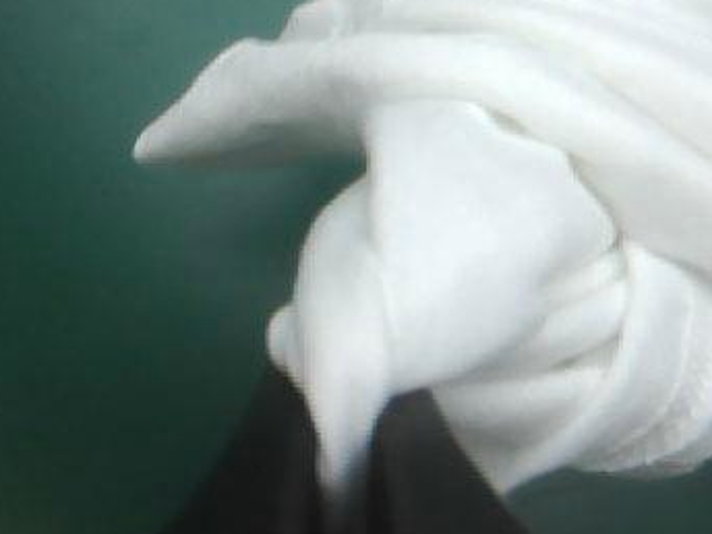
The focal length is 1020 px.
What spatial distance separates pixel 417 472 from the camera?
0.09 m

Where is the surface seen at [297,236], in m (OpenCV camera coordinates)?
(-0.020, -0.010, 0.353)

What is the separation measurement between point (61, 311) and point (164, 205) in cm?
5.0

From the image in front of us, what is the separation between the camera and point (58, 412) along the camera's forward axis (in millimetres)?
346

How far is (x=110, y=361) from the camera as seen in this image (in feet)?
1.14

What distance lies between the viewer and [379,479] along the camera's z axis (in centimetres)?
9.3

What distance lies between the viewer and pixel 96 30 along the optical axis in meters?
0.36

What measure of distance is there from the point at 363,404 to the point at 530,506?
258mm

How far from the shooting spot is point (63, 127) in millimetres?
358

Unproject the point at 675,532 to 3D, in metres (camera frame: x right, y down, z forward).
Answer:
(0.105, 0.086, 0.350)

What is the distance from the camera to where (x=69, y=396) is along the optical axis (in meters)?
0.35

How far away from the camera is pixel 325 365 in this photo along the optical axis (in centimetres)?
11.1

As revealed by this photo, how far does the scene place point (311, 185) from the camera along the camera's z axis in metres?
0.36

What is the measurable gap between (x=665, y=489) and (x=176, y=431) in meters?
0.16

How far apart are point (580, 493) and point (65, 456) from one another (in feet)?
0.56

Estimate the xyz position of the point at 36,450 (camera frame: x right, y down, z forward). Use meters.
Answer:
(-0.105, 0.060, 0.345)

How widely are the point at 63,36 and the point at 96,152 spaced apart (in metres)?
0.04
